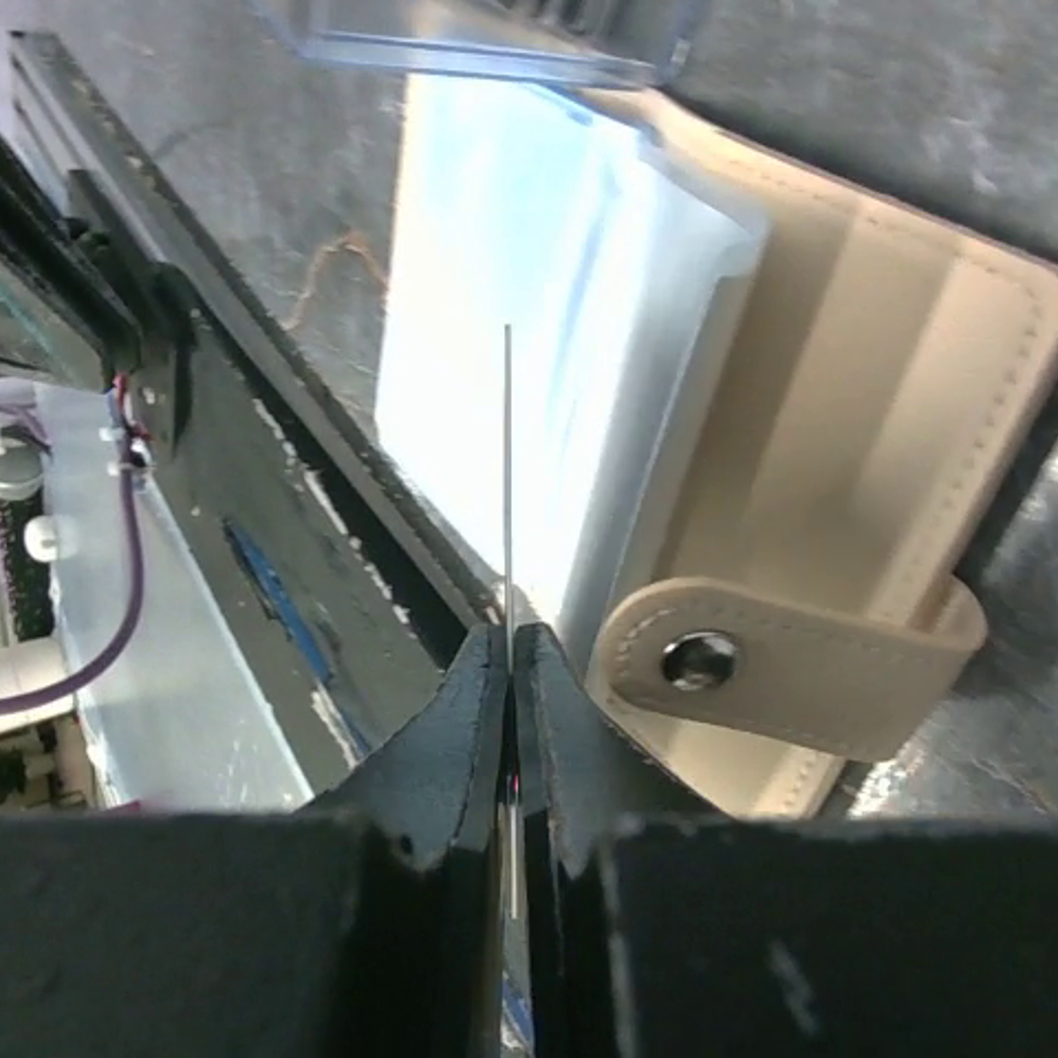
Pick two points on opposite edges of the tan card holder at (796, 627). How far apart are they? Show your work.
Real span ≈ 8.8 cm
Opposite edges: (835, 176), (837, 776)
Span in pixels = √((837 - 835)² + (776 - 176)²) = 600 px
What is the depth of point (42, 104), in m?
0.59
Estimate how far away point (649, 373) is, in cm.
15.9
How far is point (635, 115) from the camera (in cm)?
15.9
